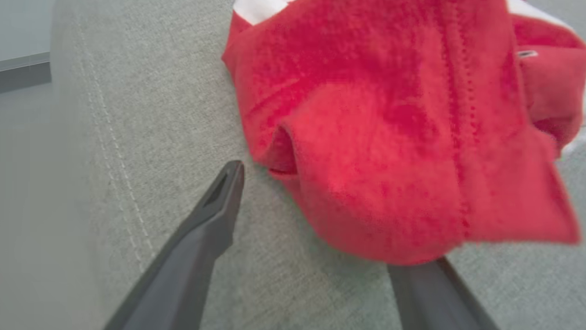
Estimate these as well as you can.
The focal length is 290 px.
[request] How far does point (x=66, y=303) lie from the point of view of this shot?
[reply] ~37.7 cm.
[request] please estimate depth for point (x=272, y=302)
[reply] ~11.4 cm.
[request] Can you measure point (x=287, y=225) to point (x=34, y=94)?
[reply] ~72.3 cm.
[request] What's the distance from my viewpoint to point (x=287, y=225)?
[reply] ~12.6 cm.
[request] camera to point (x=521, y=290) distance pls
[reply] ~11.8 cm.
[request] Give me the range from the camera to point (x=6, y=36).
[reply] ~48.6 cm.
[request] Say the depth of point (x=348, y=276).
[reply] ~11.8 cm.
[request] is the camera less than 30 cm away from point (x=34, y=94)
[reply] No.
